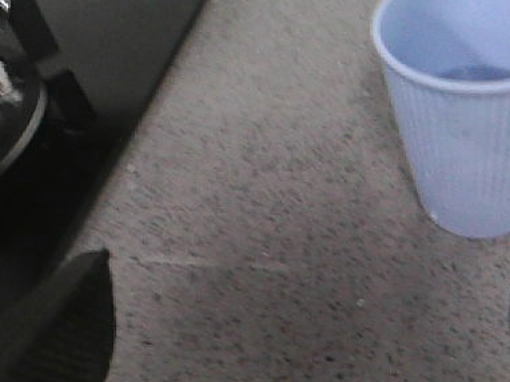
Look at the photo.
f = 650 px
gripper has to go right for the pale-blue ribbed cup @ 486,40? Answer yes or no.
yes
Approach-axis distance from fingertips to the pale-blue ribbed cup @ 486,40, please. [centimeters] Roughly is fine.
18 cm
